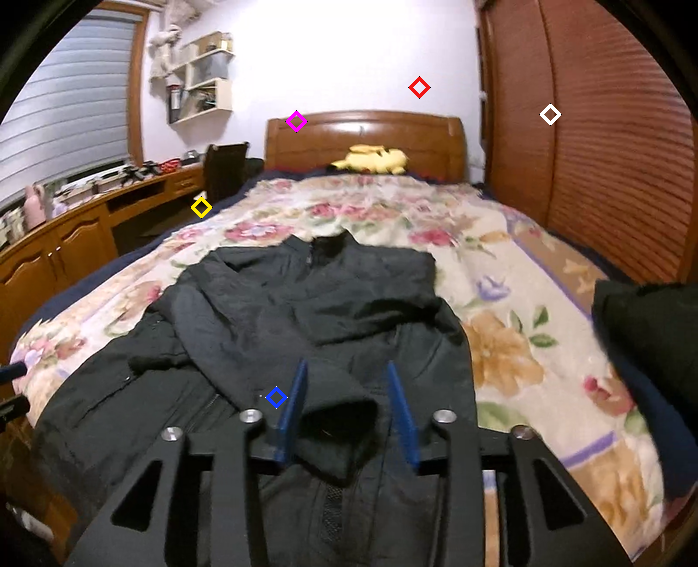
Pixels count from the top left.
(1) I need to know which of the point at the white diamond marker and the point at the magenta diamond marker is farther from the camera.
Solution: the point at the magenta diamond marker
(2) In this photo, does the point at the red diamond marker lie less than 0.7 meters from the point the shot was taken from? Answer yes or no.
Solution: no
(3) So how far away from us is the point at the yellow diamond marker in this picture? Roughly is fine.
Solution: 1.5 meters
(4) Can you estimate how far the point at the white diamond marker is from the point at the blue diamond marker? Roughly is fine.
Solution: 1.3 meters
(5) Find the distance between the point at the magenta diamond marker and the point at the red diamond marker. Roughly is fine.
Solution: 0.9 meters
